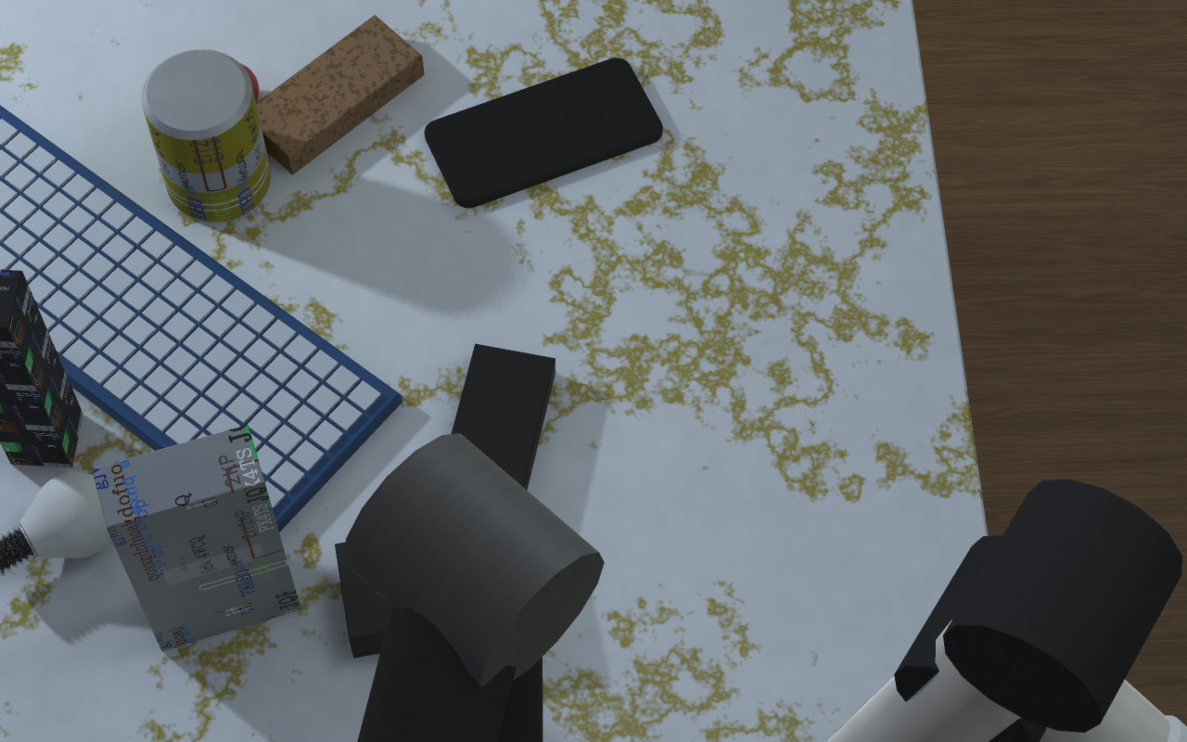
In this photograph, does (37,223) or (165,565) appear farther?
(37,223)

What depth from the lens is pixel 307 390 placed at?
146.1 centimetres

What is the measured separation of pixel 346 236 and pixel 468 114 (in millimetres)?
130

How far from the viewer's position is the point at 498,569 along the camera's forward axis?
76.2cm

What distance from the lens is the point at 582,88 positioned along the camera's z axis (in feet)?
5.222

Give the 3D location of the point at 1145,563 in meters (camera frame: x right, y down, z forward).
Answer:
(0.192, 0.067, 0.762)

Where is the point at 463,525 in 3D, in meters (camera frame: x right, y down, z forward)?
(-0.046, 0.054, 0.770)

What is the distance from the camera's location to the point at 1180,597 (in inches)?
82.25

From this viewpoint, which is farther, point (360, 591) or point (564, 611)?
point (360, 591)

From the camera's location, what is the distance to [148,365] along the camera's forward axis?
1469mm

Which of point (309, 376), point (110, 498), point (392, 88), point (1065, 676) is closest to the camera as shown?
point (1065, 676)

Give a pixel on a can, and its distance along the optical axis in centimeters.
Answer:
(207, 134), 145.0 centimeters

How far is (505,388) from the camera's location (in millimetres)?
1457

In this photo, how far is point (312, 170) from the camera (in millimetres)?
1566

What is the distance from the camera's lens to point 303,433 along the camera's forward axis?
1446 mm

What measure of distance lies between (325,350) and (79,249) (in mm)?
190

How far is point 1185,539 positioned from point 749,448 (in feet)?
2.673

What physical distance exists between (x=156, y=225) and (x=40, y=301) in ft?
0.316
